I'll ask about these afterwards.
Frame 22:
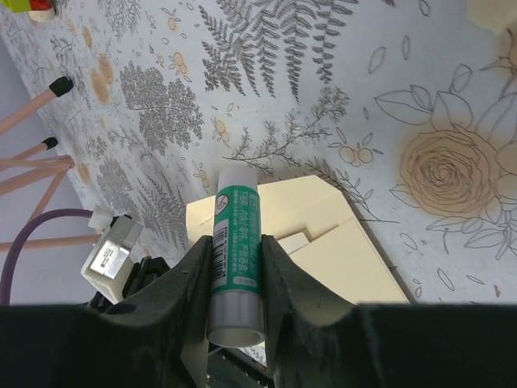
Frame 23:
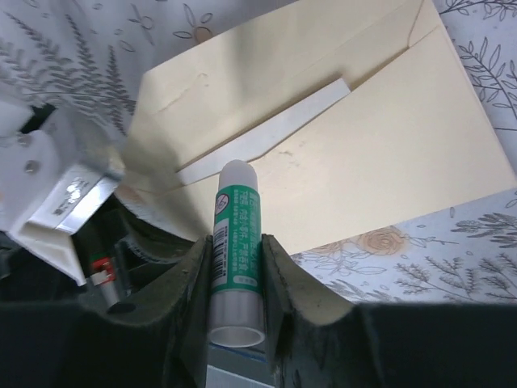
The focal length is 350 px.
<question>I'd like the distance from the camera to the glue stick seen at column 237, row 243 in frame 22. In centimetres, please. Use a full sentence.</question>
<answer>From the look of it, the glue stick seen at column 237, row 243 in frame 22 is 13 centimeters from the camera.</answer>
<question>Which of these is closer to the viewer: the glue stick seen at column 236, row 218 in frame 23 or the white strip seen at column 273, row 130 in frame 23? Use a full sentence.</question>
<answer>In the comparison between the glue stick seen at column 236, row 218 in frame 23 and the white strip seen at column 273, row 130 in frame 23, the closer to the camera is the glue stick.</answer>
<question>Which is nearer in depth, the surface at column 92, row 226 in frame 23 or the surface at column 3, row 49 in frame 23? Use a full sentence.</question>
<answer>Of the surface at column 92, row 226 in frame 23 and the surface at column 3, row 49 in frame 23, the camera is closer to the surface at column 92, row 226 in frame 23.</answer>
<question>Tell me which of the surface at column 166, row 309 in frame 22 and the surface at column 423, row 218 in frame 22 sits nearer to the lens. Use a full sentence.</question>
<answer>In the comparison between the surface at column 166, row 309 in frame 22 and the surface at column 423, row 218 in frame 22, the closer to the camera is the surface at column 166, row 309 in frame 22.</answer>
